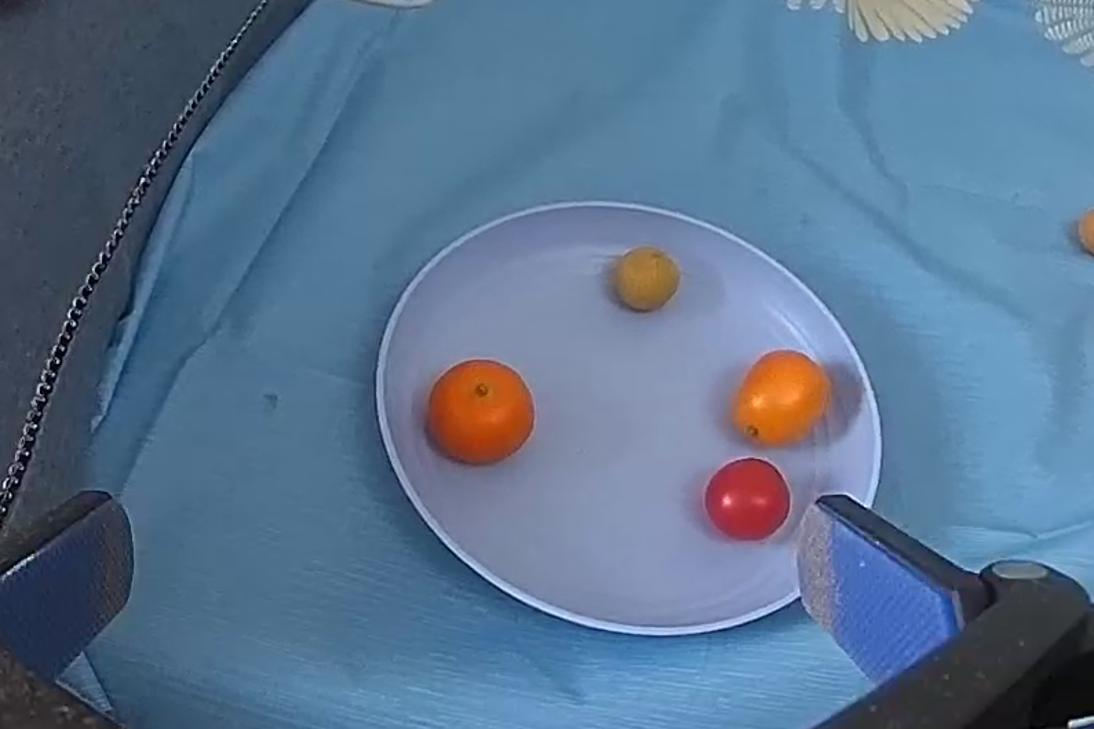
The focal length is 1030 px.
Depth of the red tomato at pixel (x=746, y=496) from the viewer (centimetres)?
34.7

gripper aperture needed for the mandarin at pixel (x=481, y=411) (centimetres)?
3.8

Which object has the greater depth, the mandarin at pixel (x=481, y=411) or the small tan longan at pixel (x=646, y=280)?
small tan longan

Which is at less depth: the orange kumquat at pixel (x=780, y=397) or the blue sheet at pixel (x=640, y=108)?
orange kumquat

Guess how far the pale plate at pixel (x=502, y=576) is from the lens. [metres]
0.336

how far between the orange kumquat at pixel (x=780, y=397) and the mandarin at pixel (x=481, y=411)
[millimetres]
115

